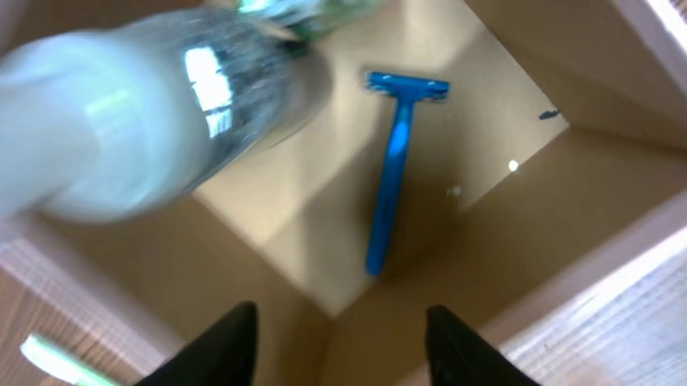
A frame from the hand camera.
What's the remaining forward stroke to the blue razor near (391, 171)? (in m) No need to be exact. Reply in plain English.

In the gripper's forward direction, the gap from the tips to the blue razor near (391, 171) measures 0.11 metres.

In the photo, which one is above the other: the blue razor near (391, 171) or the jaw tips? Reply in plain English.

The blue razor near (391, 171) appears above the jaw tips in the photo.

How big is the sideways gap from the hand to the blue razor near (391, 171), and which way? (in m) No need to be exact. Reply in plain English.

Relative to the jaws, the side-to-side position of the blue razor near (391, 171) is 0.03 metres right.

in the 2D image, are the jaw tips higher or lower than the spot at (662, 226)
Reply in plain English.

In the 2D image, the jaw tips appear lower than the spot at (662, 226).

